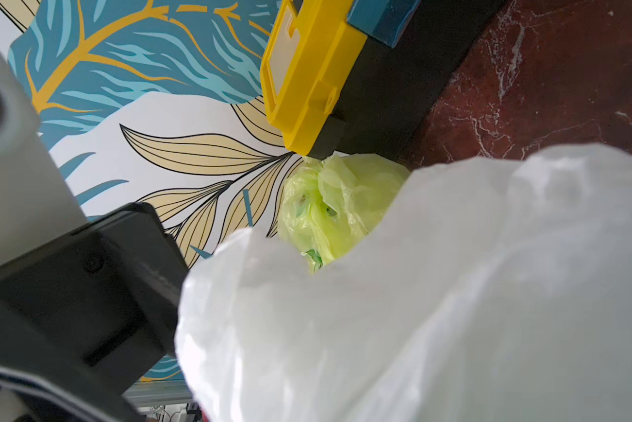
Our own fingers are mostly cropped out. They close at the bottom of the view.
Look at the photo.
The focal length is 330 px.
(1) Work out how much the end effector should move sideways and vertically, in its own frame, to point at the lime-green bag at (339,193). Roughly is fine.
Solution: left 1 centimetre and down 5 centimetres
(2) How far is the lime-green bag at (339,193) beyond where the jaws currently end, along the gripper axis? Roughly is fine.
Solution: 25 centimetres
